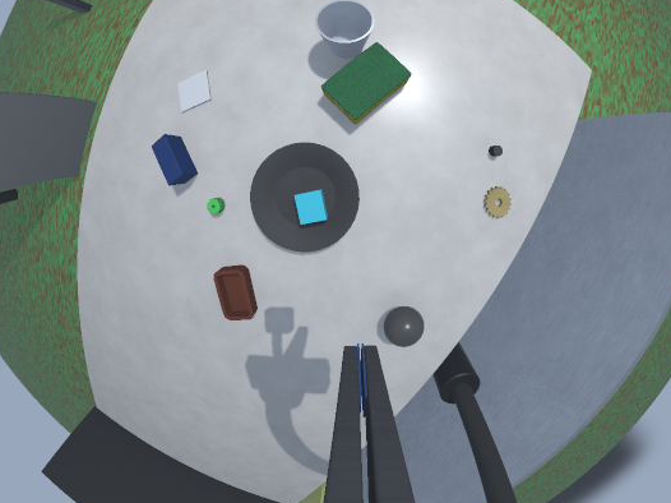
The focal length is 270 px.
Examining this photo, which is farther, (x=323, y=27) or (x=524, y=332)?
(x=524, y=332)

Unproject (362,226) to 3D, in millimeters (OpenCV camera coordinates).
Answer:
(42, -38, 415)

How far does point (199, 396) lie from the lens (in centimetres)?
54.6

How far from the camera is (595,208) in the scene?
0.38 m

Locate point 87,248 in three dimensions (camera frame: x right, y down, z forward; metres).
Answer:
(-0.581, -0.020, 0.458)

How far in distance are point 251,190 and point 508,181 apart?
0.41m

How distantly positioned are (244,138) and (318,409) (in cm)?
54.5

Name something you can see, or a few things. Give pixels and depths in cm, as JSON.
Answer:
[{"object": "gear", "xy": [216, 206], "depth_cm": 39.9}, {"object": "cup", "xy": [345, 27], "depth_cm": 31.8}, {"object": "block", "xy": [311, 207], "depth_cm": 38.4}, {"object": "ball", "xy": [403, 326], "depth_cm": 38.9}, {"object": "tray", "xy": [235, 292], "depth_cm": 45.6}, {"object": "plate", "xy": [300, 178], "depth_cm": 39.7}]

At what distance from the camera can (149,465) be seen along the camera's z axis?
0.59m

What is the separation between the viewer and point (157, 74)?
35.6 cm

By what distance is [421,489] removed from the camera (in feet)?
1.50

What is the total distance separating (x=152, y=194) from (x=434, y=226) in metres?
0.49

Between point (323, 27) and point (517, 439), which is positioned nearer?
point (323, 27)

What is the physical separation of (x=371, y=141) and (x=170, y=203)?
35.4 centimetres

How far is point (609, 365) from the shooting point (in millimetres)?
239

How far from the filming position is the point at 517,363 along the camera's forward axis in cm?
44.2

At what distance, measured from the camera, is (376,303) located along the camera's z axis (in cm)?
44.8
